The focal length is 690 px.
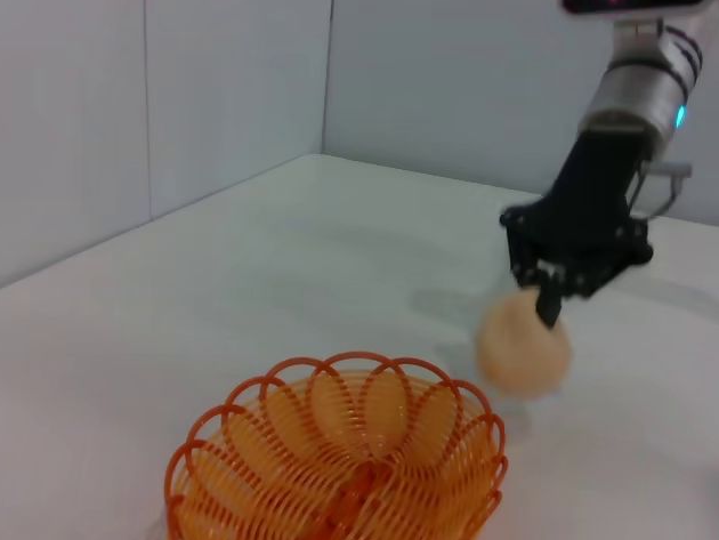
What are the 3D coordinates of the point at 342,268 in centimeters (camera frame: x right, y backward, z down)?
(-1.5, -61.4, -0.1)

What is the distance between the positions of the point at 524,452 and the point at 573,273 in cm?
11.0

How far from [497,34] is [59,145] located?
1.748 ft

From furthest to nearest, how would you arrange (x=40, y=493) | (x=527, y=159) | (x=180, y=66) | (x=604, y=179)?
(x=527, y=159)
(x=180, y=66)
(x=604, y=179)
(x=40, y=493)

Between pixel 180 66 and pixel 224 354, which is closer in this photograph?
pixel 224 354

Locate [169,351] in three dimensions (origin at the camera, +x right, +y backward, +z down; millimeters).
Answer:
(-126, -461, 54)

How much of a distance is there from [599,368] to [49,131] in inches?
17.22

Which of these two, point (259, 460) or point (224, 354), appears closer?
point (259, 460)

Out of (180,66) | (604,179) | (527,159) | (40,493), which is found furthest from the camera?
(527,159)

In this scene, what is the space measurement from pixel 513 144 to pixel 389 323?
43.9 cm

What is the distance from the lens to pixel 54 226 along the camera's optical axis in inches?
21.62

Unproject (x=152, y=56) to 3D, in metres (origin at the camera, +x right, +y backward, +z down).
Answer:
(-0.179, -0.605, -0.185)

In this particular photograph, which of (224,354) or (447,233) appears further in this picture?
(447,233)

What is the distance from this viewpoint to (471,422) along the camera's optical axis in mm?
360

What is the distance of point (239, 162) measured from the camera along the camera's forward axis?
0.779 meters

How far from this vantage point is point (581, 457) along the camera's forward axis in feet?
1.317

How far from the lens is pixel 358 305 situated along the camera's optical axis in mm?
550

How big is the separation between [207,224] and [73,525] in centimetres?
39.7

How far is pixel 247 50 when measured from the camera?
0.738 metres

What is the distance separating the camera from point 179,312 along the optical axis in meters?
0.510

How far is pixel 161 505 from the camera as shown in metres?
0.335

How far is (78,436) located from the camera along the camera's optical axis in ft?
1.225

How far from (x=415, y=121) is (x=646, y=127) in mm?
491
